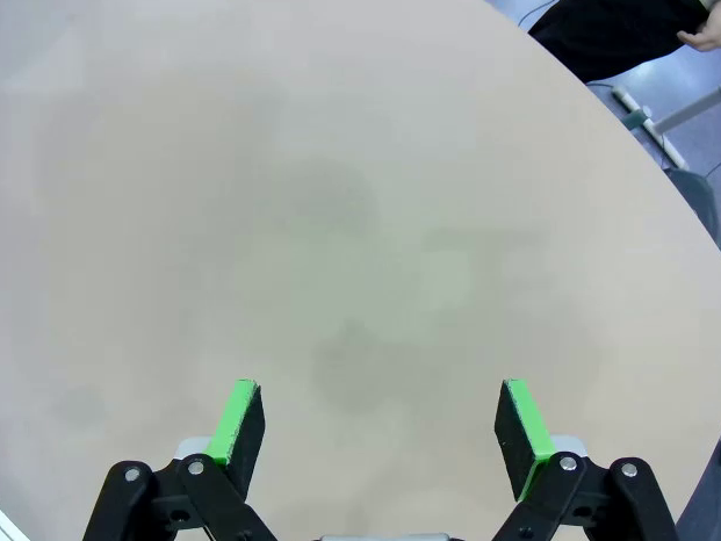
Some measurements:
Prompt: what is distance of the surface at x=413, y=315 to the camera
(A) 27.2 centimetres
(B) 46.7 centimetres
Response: A

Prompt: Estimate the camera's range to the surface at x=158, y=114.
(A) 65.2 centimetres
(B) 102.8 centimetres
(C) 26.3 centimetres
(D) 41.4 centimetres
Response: C

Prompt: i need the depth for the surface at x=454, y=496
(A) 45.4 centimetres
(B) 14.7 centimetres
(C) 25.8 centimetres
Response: C

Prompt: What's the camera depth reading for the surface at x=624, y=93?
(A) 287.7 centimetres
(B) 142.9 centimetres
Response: B

